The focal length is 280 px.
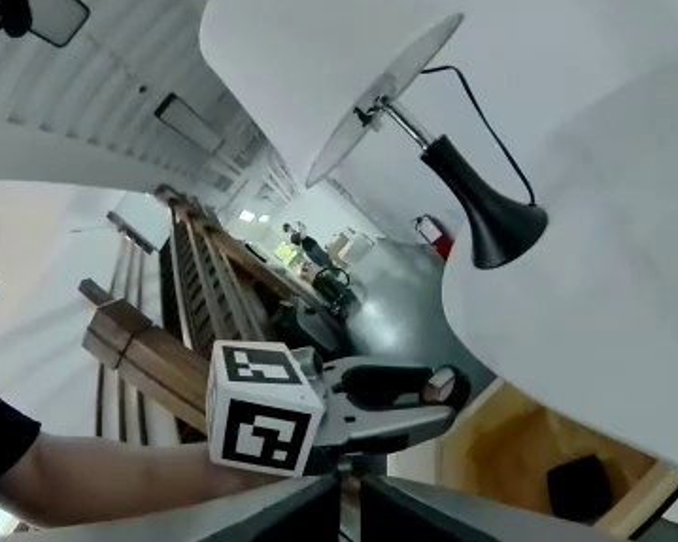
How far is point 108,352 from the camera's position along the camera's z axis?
73.2cm

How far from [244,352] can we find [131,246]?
5137 mm

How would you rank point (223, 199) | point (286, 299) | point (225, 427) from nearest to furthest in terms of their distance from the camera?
point (225, 427) < point (286, 299) < point (223, 199)

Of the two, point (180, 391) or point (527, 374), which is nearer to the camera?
point (527, 374)

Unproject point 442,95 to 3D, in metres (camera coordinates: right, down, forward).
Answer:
(0.334, -0.601, 0.886)

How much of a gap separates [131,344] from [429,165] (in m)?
0.91

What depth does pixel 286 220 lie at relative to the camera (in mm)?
4306

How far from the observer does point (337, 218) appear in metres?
4.34

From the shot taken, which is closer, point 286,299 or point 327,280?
point 286,299

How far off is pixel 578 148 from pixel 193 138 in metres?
2.80

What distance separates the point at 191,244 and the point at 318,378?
2.23 meters

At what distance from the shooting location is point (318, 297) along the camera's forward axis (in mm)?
3546

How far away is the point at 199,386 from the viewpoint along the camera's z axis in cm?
78.6

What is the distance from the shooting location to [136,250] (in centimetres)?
419.0

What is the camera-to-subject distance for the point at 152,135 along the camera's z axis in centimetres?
229.1

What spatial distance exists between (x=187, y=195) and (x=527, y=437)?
374.6 cm

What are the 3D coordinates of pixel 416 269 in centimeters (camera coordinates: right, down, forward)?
(74.5, -3.2, 271.5)

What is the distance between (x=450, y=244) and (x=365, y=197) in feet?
4.58

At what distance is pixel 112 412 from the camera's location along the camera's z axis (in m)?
1.70

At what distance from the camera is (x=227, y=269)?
8.002 feet

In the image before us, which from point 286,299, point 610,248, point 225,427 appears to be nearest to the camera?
point 225,427

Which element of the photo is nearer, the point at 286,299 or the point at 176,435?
the point at 176,435

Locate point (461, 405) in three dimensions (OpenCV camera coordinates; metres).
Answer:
(0.107, 0.112, 0.212)
